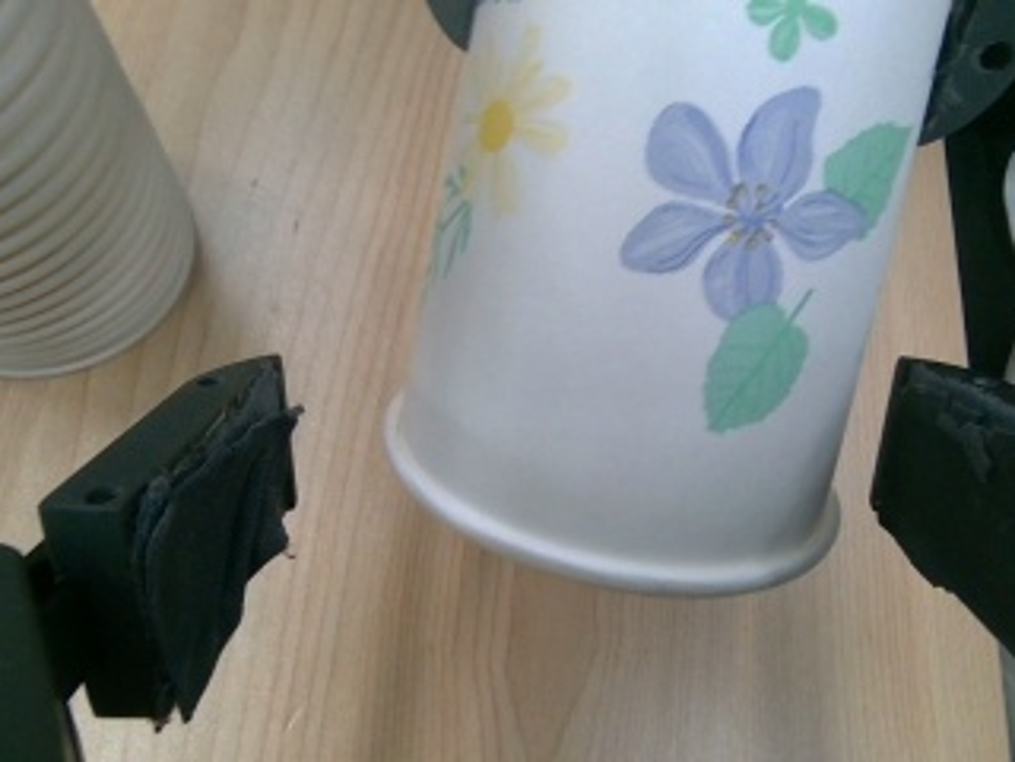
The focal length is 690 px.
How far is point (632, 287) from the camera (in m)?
0.071
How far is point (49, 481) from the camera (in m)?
0.161
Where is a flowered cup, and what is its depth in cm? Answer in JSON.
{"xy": [683, 134], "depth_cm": 6.6}
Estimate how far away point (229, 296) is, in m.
0.182
